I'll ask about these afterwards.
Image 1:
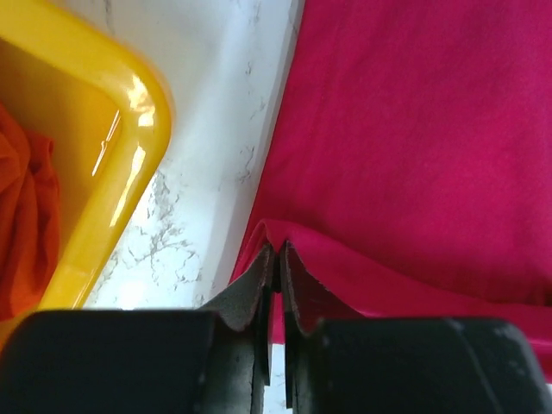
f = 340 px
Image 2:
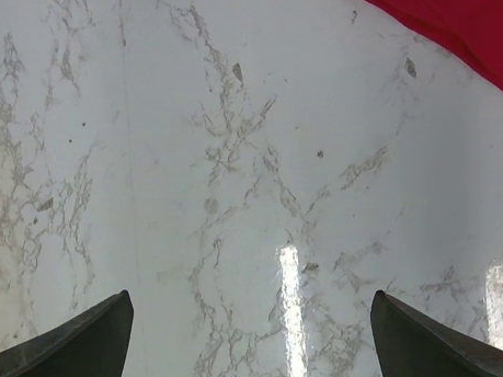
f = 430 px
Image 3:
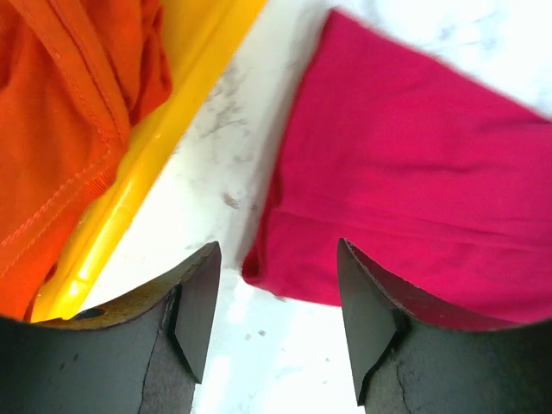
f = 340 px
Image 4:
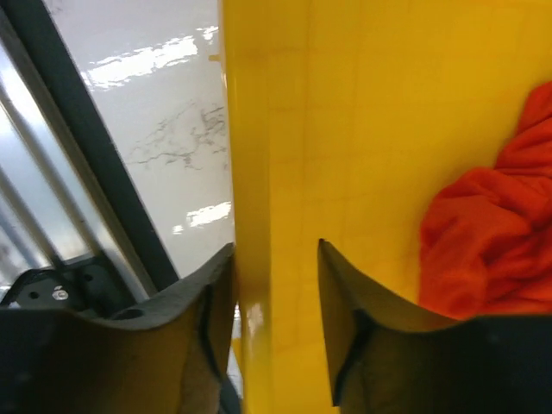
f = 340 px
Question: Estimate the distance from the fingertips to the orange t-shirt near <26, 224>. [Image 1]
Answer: about 9.6 cm

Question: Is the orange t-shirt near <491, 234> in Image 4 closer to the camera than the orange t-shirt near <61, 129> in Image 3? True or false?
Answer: false

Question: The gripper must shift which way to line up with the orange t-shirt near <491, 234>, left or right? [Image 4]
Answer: right

